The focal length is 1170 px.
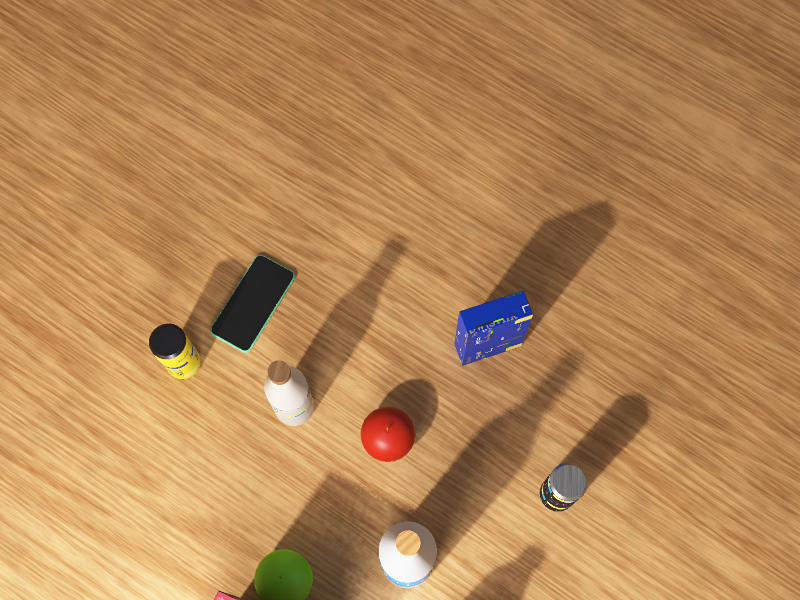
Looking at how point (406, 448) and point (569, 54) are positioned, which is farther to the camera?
point (569, 54)

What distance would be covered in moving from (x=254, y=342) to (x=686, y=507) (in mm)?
693

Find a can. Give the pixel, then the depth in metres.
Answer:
[563,487], 1.600 metres

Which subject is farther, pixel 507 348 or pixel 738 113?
pixel 738 113

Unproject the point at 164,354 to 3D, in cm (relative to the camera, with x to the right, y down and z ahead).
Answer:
(-33.4, 7.7, 165.7)

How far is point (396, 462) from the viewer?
174.6 centimetres

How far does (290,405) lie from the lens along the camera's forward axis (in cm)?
162.7

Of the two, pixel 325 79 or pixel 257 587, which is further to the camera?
pixel 325 79

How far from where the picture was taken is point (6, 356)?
1.795 m

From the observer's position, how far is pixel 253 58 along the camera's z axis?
194.1 centimetres

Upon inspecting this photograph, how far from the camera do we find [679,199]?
6.119ft

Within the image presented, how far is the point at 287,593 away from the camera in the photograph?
5.323 ft

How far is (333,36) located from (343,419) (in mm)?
649

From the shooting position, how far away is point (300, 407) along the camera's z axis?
1662 millimetres

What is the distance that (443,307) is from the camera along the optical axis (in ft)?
5.955

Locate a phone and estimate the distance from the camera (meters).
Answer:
[252, 303], 1.810 meters

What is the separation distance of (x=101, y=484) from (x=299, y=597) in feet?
1.150

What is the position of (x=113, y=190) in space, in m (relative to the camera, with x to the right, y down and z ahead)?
(-0.459, -0.176, 1.874)

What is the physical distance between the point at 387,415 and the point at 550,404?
25.7 centimetres
